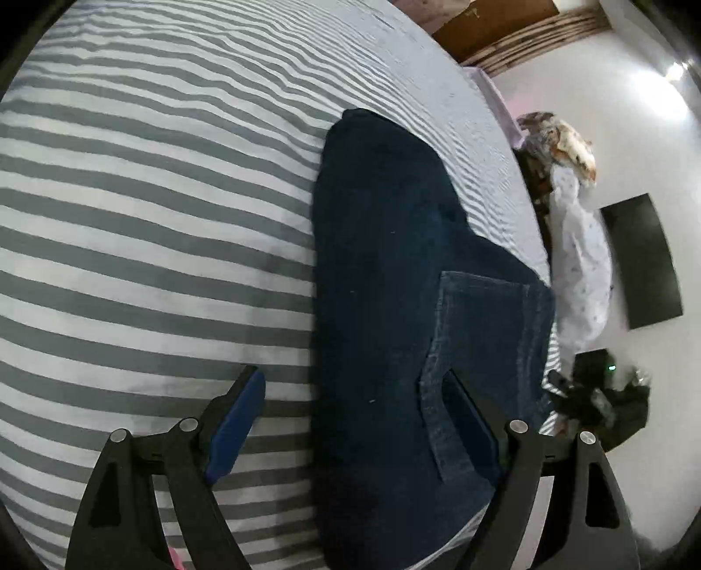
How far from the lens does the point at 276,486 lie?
0.095 meters

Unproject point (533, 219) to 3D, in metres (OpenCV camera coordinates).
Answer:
(0.590, -0.246, 0.701)

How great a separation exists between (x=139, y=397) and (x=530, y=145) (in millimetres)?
2392

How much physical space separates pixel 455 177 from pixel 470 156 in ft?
0.418

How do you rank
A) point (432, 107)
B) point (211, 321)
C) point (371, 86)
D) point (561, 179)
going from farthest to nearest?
1. point (561, 179)
2. point (432, 107)
3. point (371, 86)
4. point (211, 321)

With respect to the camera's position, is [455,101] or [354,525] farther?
[455,101]

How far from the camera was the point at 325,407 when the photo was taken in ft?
0.375

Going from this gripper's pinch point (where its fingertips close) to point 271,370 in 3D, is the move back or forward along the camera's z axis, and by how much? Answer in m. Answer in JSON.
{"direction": "back", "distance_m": 0.023}

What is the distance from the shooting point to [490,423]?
70mm

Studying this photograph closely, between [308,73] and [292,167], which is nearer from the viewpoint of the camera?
[292,167]

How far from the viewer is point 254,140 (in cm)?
12.1

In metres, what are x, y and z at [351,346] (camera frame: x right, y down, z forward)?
(0.000, 0.024, 0.125)

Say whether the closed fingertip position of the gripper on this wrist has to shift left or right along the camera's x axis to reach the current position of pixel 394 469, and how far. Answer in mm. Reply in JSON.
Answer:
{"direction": "right", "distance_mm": 24}

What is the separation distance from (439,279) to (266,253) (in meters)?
0.112

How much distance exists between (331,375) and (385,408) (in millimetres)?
35

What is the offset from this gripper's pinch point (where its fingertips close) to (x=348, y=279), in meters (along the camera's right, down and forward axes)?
(-0.001, -0.042, 0.002)

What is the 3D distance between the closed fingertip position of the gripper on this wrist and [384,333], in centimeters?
2.4

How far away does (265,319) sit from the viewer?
0.111 m

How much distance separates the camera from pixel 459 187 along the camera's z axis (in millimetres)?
285

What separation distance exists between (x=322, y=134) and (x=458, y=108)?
1.552ft

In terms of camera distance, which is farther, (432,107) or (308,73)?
(432,107)

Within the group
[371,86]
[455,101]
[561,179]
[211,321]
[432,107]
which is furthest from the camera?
[561,179]

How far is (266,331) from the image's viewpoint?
0.110 m

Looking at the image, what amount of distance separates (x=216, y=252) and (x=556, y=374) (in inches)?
16.99

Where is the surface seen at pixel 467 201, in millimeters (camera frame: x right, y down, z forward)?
(143, -115, 293)

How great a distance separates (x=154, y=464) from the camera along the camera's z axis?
49 mm

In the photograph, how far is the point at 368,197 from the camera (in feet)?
0.484
